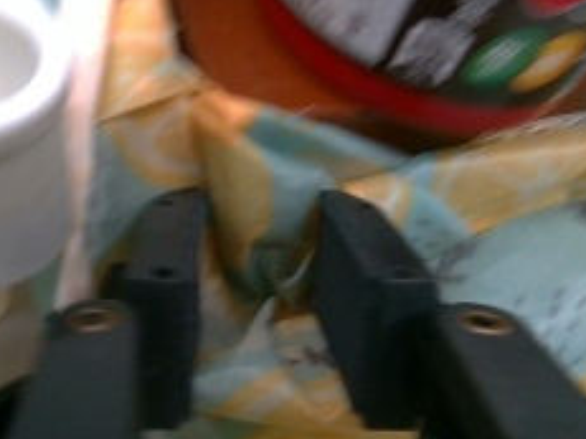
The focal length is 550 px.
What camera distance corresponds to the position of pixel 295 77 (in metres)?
0.094

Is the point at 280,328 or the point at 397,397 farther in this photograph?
the point at 280,328

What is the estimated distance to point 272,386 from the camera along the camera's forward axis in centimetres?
9.8

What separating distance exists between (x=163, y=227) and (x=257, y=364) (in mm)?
32

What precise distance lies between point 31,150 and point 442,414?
5.3cm

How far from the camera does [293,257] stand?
0.316 ft

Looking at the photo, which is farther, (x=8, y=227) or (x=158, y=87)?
(x=158, y=87)

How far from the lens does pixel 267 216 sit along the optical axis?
93 millimetres

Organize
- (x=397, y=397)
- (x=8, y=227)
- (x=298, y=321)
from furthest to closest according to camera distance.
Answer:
(x=298, y=321) → (x=397, y=397) → (x=8, y=227)

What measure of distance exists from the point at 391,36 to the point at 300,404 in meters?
0.063

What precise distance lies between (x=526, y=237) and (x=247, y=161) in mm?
57

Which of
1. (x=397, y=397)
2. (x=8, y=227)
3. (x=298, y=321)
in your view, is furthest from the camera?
(x=298, y=321)

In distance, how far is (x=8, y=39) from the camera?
47 millimetres

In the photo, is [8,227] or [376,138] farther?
[376,138]

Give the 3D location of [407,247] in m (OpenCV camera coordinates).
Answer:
(0.016, 0.004, 0.082)

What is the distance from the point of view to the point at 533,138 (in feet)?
0.351

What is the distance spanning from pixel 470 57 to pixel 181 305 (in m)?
0.054

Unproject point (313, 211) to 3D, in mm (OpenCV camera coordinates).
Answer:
(3, -1, 96)

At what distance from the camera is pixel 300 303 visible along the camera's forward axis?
9.7 centimetres

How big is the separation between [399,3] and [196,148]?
37mm

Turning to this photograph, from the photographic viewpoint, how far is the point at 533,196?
0.108 m

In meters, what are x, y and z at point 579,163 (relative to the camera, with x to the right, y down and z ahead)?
(0.052, -0.010, 0.109)

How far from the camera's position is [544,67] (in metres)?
0.087
